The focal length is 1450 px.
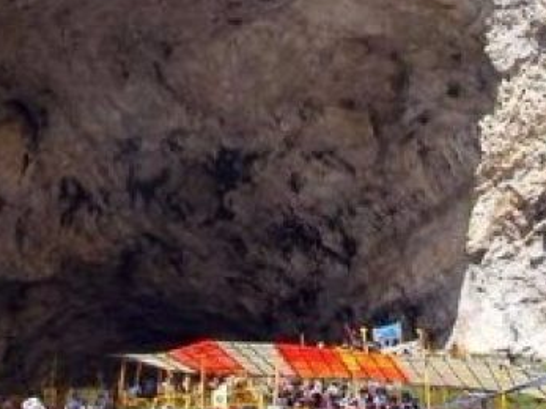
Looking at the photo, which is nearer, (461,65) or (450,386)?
(450,386)

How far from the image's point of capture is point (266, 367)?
1332 inches

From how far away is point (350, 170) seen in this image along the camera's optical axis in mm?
42072

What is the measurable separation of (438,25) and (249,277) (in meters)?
9.87

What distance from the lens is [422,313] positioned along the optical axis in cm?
4144

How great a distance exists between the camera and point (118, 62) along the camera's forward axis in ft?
133

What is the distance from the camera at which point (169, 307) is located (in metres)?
46.1

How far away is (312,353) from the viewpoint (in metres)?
32.2

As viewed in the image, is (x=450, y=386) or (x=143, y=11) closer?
(x=450, y=386)

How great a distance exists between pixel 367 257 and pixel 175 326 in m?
7.50

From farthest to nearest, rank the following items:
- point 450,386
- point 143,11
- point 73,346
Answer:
1. point 73,346
2. point 143,11
3. point 450,386

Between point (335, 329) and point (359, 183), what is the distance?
4.55m

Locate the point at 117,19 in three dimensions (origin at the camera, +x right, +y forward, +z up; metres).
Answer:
(-4.24, 39.15, 5.04)

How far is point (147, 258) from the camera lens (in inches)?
1736

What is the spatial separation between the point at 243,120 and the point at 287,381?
34.0 feet

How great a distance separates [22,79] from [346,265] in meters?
11.0

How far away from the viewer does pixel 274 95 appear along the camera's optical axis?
4111 cm

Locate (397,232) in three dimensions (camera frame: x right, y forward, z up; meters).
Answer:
(3.59, 42.46, -0.79)

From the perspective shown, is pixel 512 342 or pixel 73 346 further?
pixel 73 346

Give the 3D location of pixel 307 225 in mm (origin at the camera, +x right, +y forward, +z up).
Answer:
(1016, 43213, -625)

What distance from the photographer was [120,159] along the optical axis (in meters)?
42.2

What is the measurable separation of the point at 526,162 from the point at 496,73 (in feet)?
8.59

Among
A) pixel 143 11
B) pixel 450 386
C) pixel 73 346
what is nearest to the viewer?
pixel 450 386
